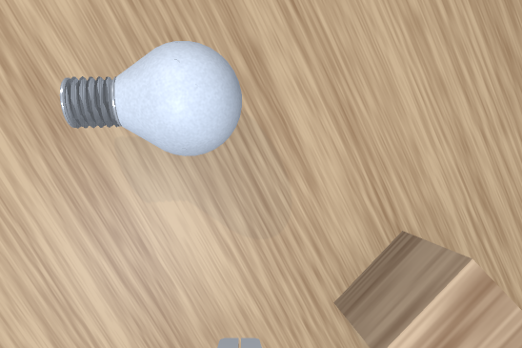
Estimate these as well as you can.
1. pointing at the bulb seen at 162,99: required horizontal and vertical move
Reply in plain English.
Aligning the claw with the bulb seen at 162,99 in the gripper's frame takes 0.02 m to the left and 0.07 m up.
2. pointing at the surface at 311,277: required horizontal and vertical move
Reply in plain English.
Aligning the claw with the surface at 311,277 in the gripper's frame takes 0.03 m to the right and 0.01 m up.
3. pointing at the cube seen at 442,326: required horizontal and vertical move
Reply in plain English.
Aligning the claw with the cube seen at 442,326 in the gripper's frame takes 0.06 m to the right and 0.02 m up.
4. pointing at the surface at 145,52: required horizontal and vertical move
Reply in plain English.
Aligning the claw with the surface at 145,52 in the gripper's frame takes 0.03 m to the left and 0.09 m up.
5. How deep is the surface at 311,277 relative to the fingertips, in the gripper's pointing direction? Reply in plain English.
The forward offset of the surface at 311,277 from the gripper's fingertips along the approach axis is 0.02 m.
